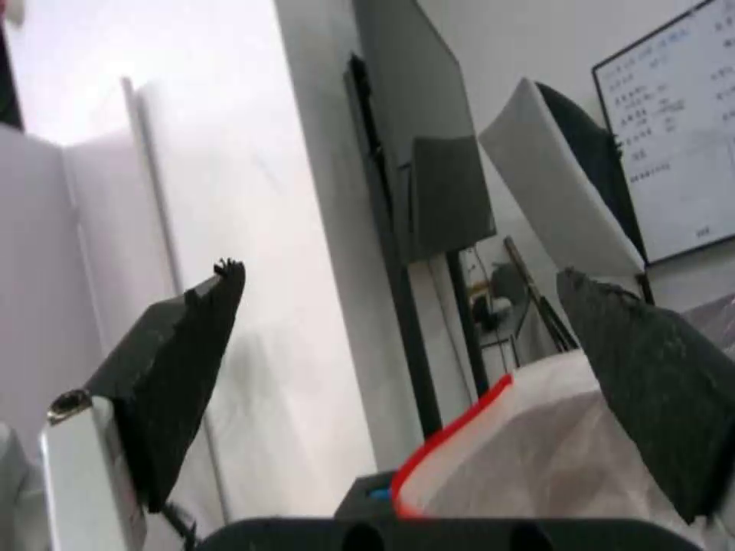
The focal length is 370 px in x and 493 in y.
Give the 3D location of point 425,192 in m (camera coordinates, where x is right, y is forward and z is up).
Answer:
(0.130, 0.865, 0.144)

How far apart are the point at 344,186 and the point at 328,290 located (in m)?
0.215

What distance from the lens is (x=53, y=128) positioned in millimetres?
1348

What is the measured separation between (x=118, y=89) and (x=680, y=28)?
8.896 feet

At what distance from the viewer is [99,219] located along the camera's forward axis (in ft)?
3.879

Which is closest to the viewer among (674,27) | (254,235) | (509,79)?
(254,235)

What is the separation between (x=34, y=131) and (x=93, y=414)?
6.109ft

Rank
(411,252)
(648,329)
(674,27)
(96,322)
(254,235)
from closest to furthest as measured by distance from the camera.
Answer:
1. (648,329)
2. (411,252)
3. (254,235)
4. (96,322)
5. (674,27)

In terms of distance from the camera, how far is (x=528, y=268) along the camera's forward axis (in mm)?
2699

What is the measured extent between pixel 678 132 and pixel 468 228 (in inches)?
71.07

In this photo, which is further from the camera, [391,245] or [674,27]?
[674,27]

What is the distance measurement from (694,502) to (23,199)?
1501mm

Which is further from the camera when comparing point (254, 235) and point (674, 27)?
point (674, 27)

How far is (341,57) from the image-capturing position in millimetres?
1041

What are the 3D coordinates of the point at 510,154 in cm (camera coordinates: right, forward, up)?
(62.5, 164.9, 40.3)

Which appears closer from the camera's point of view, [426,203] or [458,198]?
[426,203]

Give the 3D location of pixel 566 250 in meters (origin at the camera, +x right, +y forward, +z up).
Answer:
(0.898, 1.694, 0.085)

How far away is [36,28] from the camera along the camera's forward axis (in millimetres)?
1350

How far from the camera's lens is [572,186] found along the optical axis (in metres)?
1.428

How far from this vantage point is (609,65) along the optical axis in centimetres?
222.0

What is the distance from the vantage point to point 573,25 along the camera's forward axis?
7.761 feet

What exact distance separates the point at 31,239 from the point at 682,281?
319.0cm

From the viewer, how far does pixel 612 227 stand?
1.389m
